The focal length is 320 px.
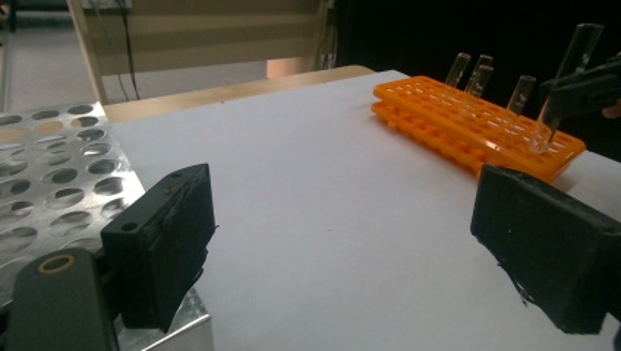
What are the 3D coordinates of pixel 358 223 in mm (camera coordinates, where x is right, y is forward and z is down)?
(45, 298, 44)

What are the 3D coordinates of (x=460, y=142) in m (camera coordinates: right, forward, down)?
(0.186, 0.391, -0.041)

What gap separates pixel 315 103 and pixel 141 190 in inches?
13.95

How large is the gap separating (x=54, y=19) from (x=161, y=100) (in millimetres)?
4001

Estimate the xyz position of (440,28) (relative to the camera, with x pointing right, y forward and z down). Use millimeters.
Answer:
(499, 1215, -567)

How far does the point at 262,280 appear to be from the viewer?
237 mm

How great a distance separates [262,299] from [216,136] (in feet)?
0.761

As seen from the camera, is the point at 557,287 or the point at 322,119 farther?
the point at 322,119

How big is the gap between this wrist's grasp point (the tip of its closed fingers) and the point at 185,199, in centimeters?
5.2

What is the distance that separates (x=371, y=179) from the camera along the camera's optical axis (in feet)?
1.167

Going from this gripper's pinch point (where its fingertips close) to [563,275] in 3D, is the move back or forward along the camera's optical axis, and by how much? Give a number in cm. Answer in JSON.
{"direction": "back", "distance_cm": 4.3}

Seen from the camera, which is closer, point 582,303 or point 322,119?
point 582,303

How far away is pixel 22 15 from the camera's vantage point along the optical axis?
3.247 m

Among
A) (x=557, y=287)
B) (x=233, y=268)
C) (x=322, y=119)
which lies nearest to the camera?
(x=557, y=287)

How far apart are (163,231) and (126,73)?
1656 millimetres

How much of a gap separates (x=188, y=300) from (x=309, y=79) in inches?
22.35

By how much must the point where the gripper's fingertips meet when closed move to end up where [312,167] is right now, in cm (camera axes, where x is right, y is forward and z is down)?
(-0.7, 25.2, -1.1)

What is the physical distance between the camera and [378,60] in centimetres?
150.3

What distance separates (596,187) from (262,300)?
1.387ft

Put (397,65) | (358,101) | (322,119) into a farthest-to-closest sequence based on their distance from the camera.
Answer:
(397,65)
(358,101)
(322,119)

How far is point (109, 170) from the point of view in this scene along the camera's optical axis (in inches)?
8.16

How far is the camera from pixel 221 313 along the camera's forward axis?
8.37 inches

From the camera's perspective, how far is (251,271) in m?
0.242

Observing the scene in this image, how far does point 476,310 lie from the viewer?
235 millimetres

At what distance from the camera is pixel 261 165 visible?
0.354 metres

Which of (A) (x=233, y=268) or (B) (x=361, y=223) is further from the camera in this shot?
(B) (x=361, y=223)

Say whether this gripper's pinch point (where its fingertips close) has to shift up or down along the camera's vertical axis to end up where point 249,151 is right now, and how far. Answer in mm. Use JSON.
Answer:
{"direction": "up", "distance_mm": 31}
